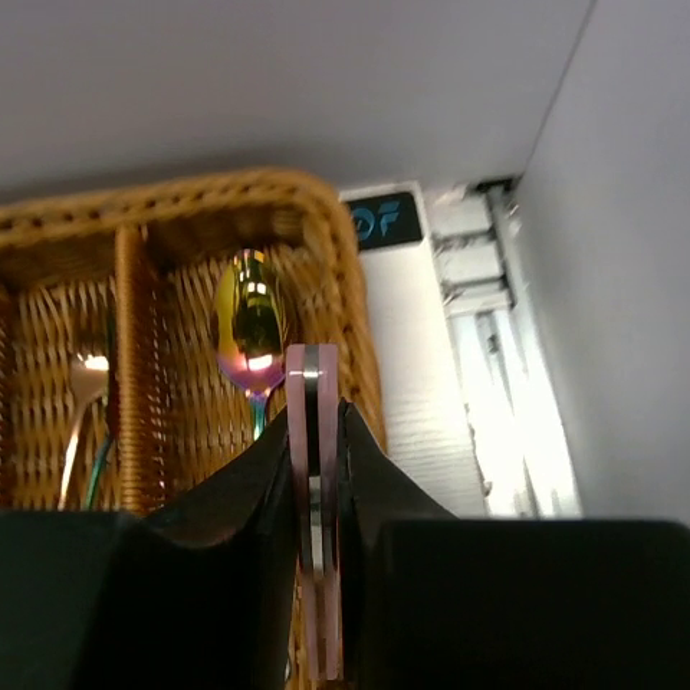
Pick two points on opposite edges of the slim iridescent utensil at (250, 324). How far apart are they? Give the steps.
True size ≈ 7.6 cm
Edge pixels: (250, 250), (250, 408)
Apparent size = 408 - 250 = 158 px
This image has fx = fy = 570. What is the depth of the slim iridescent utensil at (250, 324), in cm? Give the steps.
Distance = focal length * true size / apparent size = 570 * 7.6 / 158 = 27.4 cm
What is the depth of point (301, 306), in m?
0.289
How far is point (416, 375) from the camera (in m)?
0.286
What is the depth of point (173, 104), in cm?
23.2
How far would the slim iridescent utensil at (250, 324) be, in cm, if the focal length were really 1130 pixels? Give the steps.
Distance = focal length * true size / apparent size = 1130 * 7.6 / 158 = 54.4 cm
